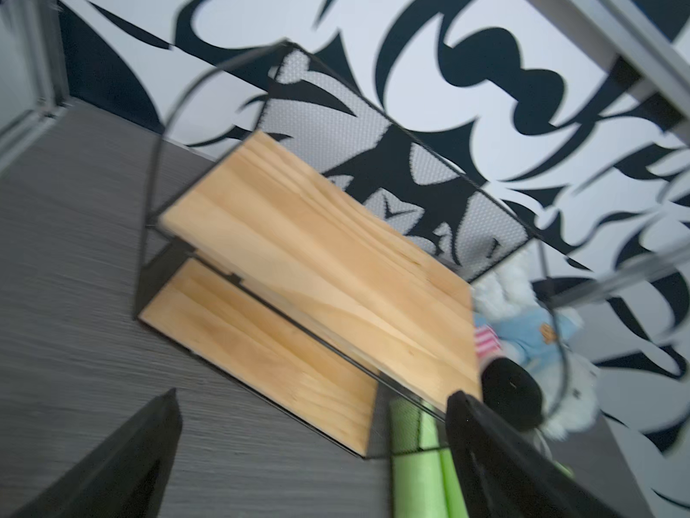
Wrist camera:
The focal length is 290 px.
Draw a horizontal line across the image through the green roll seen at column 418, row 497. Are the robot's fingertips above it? Yes.
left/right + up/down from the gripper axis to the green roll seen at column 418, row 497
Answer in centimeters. You'd move 11.7 cm to the right and 27.0 cm down.
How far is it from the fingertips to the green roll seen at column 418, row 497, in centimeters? I'd put it at 31.1 cm.
